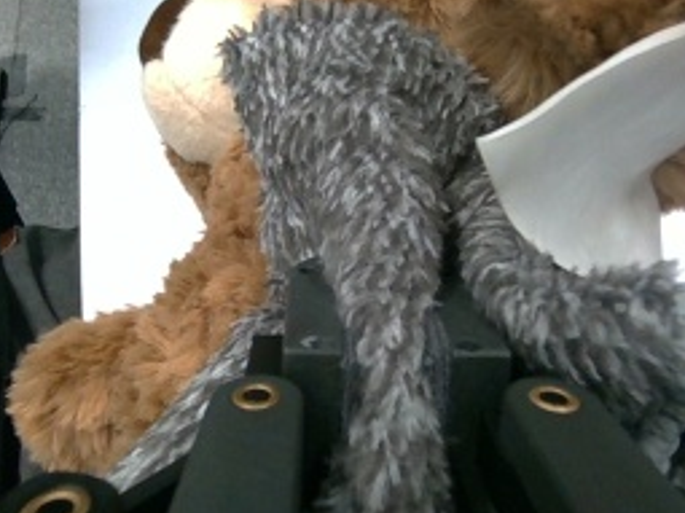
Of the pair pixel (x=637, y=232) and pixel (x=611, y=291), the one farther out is pixel (x=637, y=232).
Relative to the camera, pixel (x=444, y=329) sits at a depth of 80 mm.
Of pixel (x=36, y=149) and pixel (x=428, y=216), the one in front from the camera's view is pixel (x=428, y=216).
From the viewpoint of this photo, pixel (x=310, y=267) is 94 mm away.
